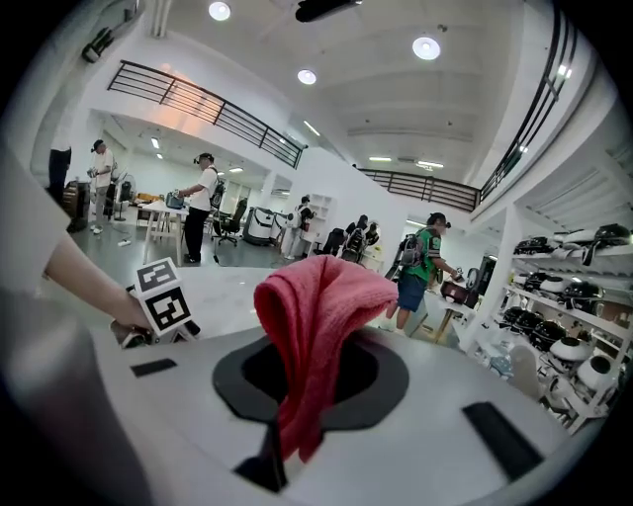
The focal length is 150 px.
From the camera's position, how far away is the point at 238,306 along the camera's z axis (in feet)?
1.39

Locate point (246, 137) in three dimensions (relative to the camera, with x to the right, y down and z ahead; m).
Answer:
(-2.081, -3.318, 3.632)

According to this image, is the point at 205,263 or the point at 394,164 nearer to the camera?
the point at 205,263

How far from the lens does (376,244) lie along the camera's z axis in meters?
3.32

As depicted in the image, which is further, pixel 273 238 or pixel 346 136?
pixel 346 136

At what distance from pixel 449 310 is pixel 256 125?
613.1 centimetres

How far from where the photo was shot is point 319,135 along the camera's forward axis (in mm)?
5658

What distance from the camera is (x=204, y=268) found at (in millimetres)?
553

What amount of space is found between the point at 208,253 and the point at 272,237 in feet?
7.39

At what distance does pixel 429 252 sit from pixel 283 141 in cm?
547.3

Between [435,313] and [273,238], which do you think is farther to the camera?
[273,238]

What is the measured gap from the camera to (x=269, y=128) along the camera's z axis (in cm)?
391.5

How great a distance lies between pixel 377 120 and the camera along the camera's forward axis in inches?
180.03

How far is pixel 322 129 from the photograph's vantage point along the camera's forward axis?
530.6 cm

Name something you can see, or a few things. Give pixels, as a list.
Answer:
- cloth (316, 307)

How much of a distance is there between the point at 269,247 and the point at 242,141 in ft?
10.66

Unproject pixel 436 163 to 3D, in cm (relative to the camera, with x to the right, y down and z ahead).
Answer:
(530.7, -373.0, 496.1)

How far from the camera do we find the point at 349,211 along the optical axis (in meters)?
3.73
